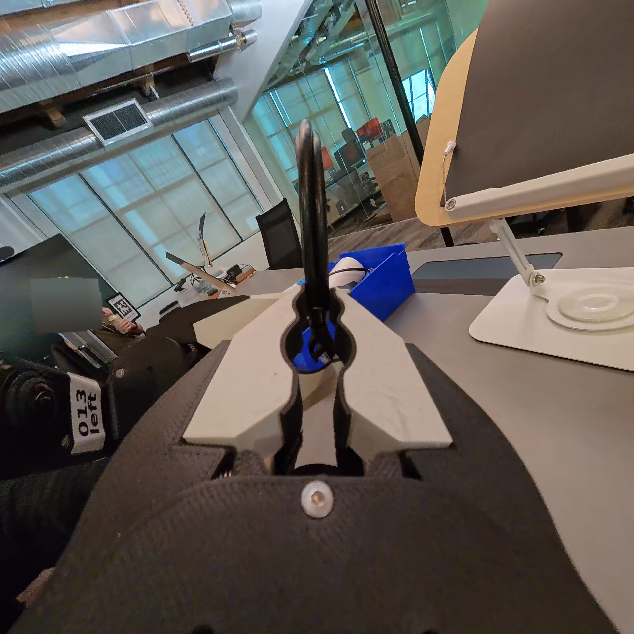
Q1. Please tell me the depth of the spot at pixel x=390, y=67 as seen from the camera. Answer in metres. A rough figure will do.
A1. 1.4 m.

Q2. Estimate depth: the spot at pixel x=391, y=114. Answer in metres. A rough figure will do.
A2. 4.8 m.

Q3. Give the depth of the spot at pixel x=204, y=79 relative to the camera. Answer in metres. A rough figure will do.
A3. 4.3 m.

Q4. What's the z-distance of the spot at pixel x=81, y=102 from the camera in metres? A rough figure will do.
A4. 3.4 m.

